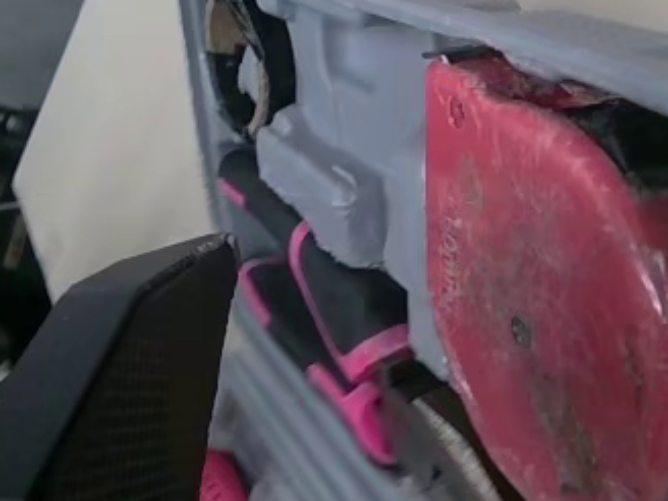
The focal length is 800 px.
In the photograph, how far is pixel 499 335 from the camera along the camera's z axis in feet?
0.351

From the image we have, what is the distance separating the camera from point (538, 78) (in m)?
0.098

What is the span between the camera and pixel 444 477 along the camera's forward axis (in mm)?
149

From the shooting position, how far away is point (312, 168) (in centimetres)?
17.0

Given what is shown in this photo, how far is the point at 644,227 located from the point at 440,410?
0.079m

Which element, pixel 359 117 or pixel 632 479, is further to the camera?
pixel 359 117

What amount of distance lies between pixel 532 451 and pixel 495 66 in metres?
0.051

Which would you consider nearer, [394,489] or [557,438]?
[557,438]

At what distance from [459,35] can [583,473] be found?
0.059 metres

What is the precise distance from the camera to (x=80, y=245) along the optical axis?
1.603 ft

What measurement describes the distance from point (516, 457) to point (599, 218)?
44 mm

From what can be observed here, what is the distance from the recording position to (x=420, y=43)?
0.130 metres

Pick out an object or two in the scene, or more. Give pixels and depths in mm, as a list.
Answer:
- tape measure [573, 320]: 88 mm

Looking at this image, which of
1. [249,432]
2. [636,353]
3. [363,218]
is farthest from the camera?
[249,432]

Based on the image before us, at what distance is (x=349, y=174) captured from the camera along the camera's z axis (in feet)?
0.526

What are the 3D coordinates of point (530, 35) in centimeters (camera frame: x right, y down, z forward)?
(2.4, -2.6, 9.3)

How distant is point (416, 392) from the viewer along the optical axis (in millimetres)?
152

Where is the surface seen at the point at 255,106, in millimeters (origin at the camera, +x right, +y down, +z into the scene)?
(-20, -37, 211)
